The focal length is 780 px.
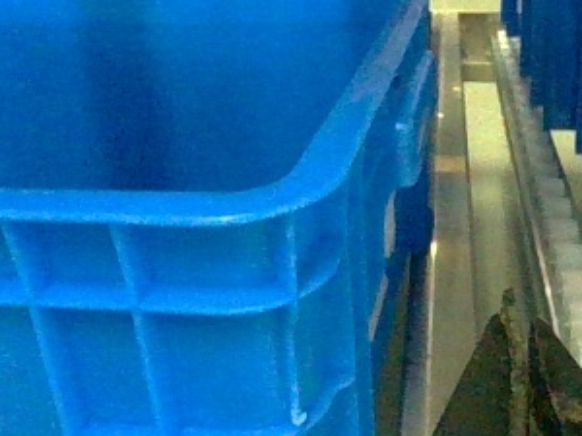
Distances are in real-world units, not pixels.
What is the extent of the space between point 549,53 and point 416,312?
33.1 centimetres

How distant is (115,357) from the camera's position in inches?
8.73

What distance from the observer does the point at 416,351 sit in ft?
1.432

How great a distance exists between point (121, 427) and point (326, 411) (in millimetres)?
57

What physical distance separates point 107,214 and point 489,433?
12.7 cm

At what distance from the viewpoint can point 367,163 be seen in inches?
9.91

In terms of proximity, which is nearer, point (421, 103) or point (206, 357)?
point (206, 357)

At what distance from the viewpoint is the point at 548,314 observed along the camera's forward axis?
1.520 feet

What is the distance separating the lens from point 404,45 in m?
0.351

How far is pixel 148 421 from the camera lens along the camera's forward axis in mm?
231

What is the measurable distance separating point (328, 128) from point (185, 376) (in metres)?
0.082

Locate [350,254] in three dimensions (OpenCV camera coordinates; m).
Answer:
(0.017, 0.010, 0.222)

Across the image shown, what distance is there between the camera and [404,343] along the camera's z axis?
0.444 meters

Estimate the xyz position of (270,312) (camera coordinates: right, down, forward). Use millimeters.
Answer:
(-4, 24, 202)

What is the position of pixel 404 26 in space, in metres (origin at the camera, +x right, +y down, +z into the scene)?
(0.056, -0.096, 0.382)

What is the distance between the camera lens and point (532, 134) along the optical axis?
2.297 feet

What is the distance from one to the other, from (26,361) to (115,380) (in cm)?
2.4

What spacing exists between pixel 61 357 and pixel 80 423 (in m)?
0.024

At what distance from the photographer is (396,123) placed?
12.51 inches
